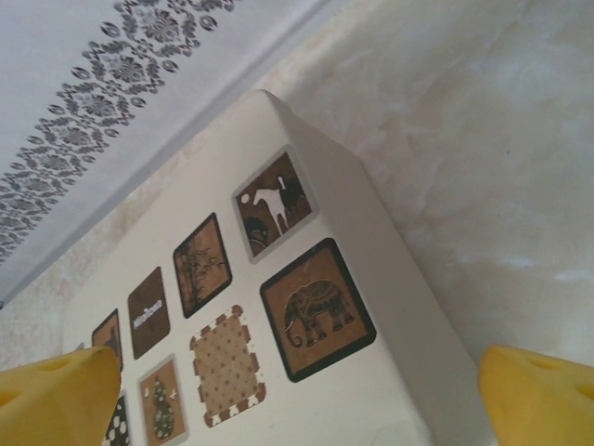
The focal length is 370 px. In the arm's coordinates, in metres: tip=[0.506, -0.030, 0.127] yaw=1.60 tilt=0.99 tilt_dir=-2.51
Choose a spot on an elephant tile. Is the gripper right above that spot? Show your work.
Elephant tile: pixel (317, 309)
Where the gripper would land: (360, 360)
Offset right in the image: about -0.015 m
Offset up in the image: about 0.017 m
Image right, in the arm's axes = (cos(yaw), sin(yaw)) = (cos(1.60), sin(1.60)) = (-0.029, 1.000)
Image up, in the arm's axes = (-sin(yaw), cos(yaw)) = (-1.000, -0.029)
Move = offset right * image right + offset up * image up = -0.015 * (-0.029, 1.000) + 0.017 * (-1.000, -0.029) = (-0.017, -0.015) m
Target = tip + move = (0.506, -0.030) + (-0.017, -0.015) = (0.489, -0.045) m
Length of the move = sqrt((-0.017)^2 + (-0.015)^2) = 0.023 m
Lined up (within 0.02 m)? 0.023 >= 0.02, so no
